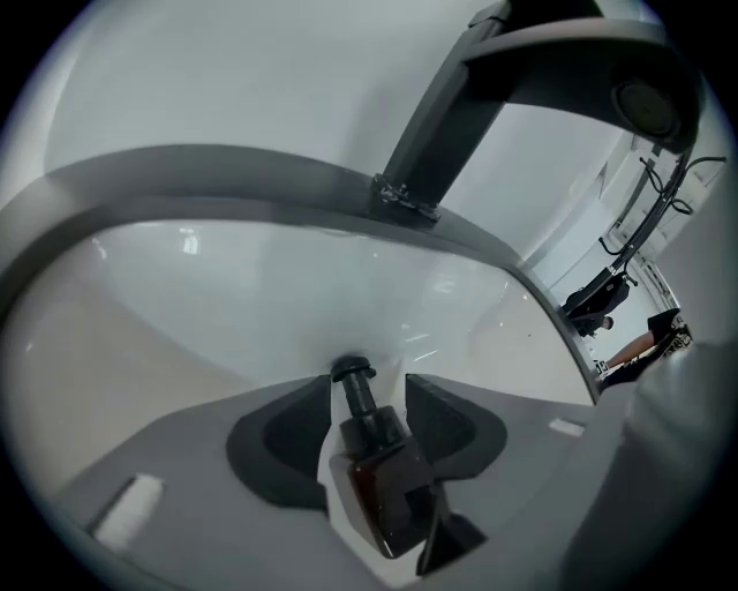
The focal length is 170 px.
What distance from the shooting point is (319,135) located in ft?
0.382

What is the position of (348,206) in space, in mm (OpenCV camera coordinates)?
(-11, -49, 91)

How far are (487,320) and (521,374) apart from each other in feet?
0.280

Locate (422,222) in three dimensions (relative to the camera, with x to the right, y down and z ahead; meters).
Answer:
(0.039, -0.053, 0.119)

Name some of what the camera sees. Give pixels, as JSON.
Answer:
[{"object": "dark bottle", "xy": [388, 485]}]

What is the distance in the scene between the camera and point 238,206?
0.203ft

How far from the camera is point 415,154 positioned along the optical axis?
3.43 inches

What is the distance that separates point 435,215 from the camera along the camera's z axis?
127mm

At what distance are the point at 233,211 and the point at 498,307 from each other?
0.946 feet

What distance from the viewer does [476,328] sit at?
0.699 ft

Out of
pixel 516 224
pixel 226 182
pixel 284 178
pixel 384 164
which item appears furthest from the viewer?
pixel 516 224

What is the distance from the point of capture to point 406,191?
0.107 metres

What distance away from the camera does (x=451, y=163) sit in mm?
92

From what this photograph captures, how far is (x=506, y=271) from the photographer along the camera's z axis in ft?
0.660

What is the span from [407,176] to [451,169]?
0.102 feet

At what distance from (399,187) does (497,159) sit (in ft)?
0.696

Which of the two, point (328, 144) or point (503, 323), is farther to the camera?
point (503, 323)

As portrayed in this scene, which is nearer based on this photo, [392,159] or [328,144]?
[392,159]
